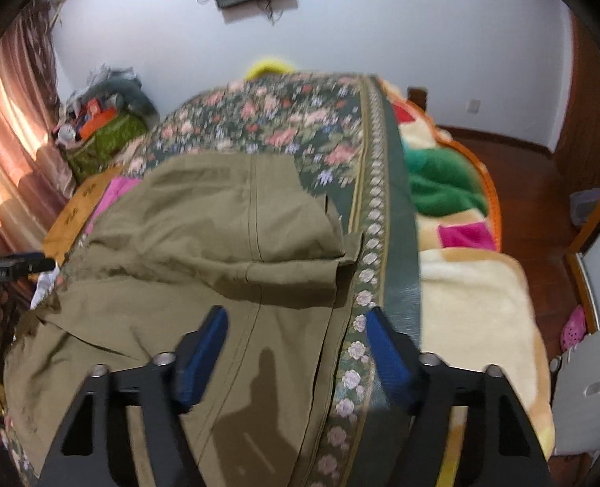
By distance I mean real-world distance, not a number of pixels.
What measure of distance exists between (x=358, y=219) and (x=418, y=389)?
0.580 ft

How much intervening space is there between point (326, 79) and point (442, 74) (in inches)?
44.16

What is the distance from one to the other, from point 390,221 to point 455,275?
8.0 cm

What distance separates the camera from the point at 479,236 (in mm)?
193

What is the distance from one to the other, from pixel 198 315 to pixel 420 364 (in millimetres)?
167

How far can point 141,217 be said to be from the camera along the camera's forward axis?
24.5 centimetres

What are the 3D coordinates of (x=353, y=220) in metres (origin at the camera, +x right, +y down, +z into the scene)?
(0.050, -0.022, 0.224)

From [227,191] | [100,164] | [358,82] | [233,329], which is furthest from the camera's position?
[100,164]

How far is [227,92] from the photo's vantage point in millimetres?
603

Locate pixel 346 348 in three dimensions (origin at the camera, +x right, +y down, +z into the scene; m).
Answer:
(0.030, 0.066, 0.143)

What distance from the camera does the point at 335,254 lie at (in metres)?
0.177

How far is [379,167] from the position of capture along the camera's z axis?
27.0cm

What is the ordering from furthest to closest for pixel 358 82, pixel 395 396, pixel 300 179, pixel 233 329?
pixel 358 82 → pixel 300 179 → pixel 233 329 → pixel 395 396

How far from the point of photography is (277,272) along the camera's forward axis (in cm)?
16.8

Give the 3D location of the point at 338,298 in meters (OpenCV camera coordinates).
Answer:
(0.028, 0.039, 0.169)

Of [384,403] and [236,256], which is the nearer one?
[384,403]

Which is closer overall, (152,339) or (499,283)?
(499,283)

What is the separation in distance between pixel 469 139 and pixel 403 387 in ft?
6.029

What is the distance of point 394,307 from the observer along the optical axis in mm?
147

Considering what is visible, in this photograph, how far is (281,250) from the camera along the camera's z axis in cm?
17.5

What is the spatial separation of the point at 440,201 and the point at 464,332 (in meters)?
0.145

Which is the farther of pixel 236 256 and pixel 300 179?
pixel 300 179

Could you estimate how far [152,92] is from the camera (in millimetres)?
1221
